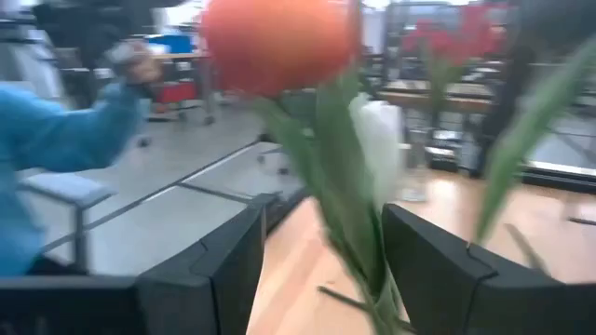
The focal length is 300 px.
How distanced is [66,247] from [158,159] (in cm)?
127.6

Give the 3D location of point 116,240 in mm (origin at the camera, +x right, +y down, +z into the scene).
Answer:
(-1035, 433, 1722)

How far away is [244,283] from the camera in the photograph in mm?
78

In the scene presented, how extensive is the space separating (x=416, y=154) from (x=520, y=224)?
21.6 centimetres

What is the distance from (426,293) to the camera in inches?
2.99

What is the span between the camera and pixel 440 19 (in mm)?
467

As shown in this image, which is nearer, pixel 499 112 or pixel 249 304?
pixel 249 304

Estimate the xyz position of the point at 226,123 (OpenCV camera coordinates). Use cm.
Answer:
(-95.9, -56.9, 411.2)

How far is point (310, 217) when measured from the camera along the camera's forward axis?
0.55 metres

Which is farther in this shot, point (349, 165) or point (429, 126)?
point (429, 126)

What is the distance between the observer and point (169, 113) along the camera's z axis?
4082mm

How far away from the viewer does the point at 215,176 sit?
2.55 m

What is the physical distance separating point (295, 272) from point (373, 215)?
0.33 m

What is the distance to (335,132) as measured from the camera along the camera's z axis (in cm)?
10.4

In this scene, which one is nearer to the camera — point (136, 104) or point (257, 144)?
point (136, 104)

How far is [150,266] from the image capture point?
1.53 meters

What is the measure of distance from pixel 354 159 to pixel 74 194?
762 mm
